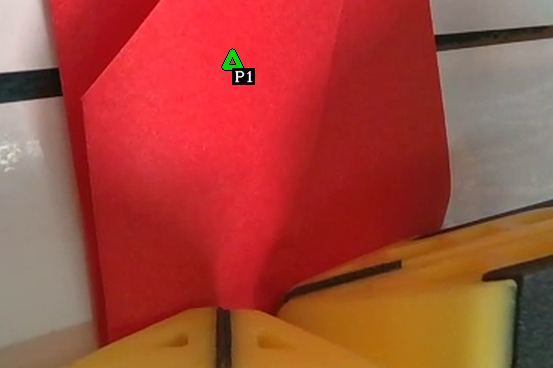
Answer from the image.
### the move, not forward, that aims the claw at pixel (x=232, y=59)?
right: 0.1 cm; up: 3.7 cm

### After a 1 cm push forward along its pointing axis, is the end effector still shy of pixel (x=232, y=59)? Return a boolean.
true

